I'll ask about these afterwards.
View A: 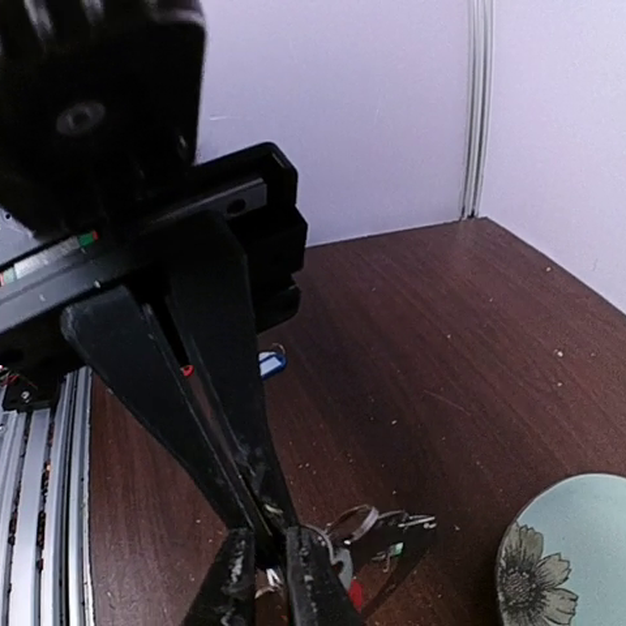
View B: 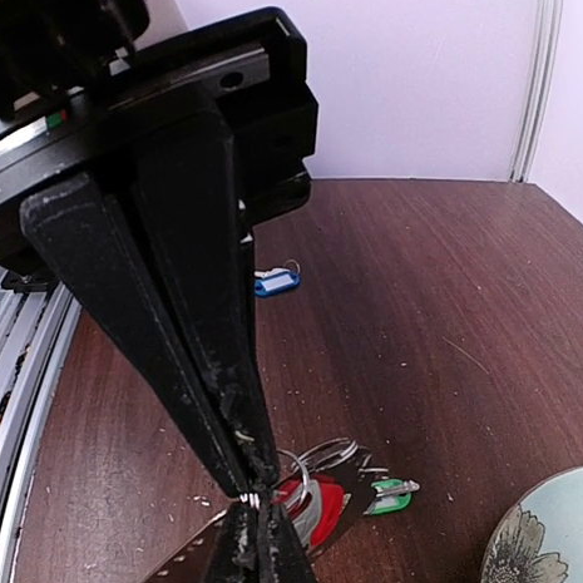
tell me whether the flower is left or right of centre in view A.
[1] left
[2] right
2
